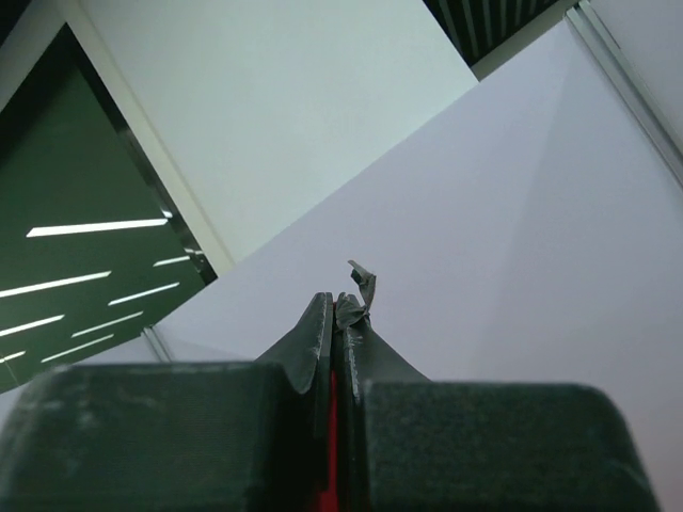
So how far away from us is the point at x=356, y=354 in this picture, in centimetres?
9.1 cm from the camera.
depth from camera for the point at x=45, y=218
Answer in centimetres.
Roughly 172.6 cm from the viewpoint.
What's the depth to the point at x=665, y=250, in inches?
The depth is 27.5 in.
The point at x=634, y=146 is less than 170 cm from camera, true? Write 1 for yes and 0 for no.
1
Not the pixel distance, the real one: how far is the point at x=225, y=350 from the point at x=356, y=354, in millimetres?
The distance is about 1078 mm.
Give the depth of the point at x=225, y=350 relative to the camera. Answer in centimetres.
Approximately 109.8 cm.
